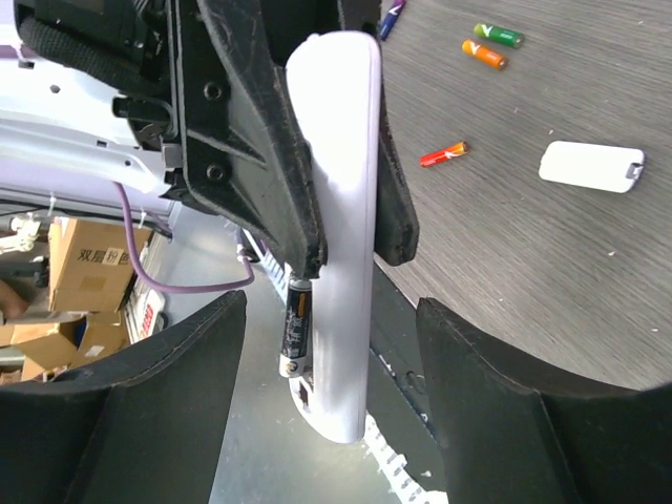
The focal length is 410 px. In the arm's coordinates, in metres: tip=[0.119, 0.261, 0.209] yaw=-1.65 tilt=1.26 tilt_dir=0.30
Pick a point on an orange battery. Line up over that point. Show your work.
Orange battery: at (473, 47)
Where the gripper would land: (329, 301)
Error right in the image ≈ -0.029 m (measured in the arm's xy plane; from this camera angle, the point appears right of the landing spot)
Error up in the image ≈ 0.215 m
Image right, in the arm's axes = (cos(yaw), sin(yaw)) = (cos(-1.65), sin(-1.65)) = (-0.079, -0.997)
Image up, in the arm's axes = (-sin(yaw), cos(yaw)) = (0.997, -0.079)
Move = error right * image right + error up * image up = -0.029 * (-0.079, -0.997) + 0.215 * (0.997, -0.079) = (0.217, 0.012) m
Target = tip + move = (0.119, 0.261) + (0.217, 0.012) = (0.336, 0.273) m
Length of the move = sqrt(0.217^2 + 0.012^2) = 0.217 m
Lined up before moving (within 0.02 m)? 0.217 >= 0.02, so no
